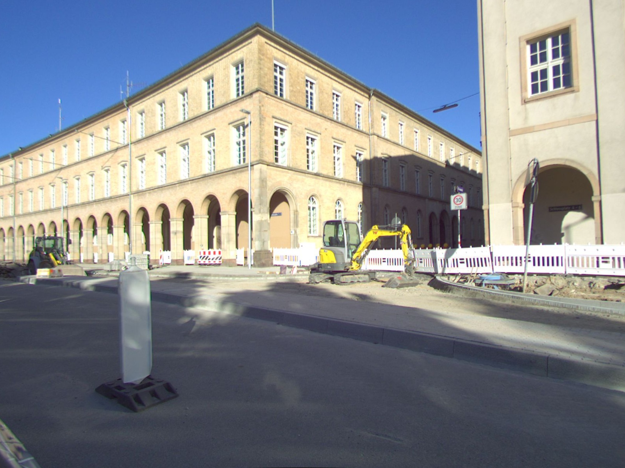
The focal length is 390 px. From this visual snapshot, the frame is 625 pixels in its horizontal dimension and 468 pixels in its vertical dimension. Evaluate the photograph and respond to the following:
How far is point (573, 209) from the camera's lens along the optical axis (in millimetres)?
15268

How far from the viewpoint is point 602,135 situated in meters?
12.4

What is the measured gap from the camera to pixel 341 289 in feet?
41.6

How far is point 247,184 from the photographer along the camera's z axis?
2303 cm

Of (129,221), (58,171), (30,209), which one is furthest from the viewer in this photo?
(30,209)

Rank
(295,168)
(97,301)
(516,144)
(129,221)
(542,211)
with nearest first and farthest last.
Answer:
(97,301) → (516,144) → (542,211) → (295,168) → (129,221)

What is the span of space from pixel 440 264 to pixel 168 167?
21.6 meters

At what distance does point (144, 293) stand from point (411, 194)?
1210 inches

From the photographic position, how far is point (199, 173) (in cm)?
2625

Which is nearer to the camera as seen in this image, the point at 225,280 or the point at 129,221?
the point at 225,280

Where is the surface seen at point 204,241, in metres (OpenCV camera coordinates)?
(-7.39, 0.47, 26.54)

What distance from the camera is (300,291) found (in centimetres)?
1223

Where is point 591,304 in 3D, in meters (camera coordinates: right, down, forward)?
(5.85, 1.44, 8.32)

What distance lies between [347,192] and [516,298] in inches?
798

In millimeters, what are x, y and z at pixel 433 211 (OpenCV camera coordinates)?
(12743, -2277, 41284)

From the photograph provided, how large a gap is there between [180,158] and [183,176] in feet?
4.32

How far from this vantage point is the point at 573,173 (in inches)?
602

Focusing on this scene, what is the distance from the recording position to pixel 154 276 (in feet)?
71.6

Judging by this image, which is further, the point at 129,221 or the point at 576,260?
the point at 129,221

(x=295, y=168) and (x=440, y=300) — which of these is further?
(x=295, y=168)

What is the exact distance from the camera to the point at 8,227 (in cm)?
4939

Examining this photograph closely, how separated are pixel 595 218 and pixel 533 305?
862 centimetres

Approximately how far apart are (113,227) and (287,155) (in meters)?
19.1
